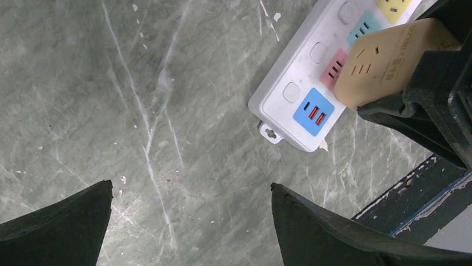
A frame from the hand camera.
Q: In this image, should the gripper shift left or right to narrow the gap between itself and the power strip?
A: Right
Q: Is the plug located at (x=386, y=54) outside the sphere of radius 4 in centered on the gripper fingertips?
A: Yes
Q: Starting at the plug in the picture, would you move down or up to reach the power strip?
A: Down
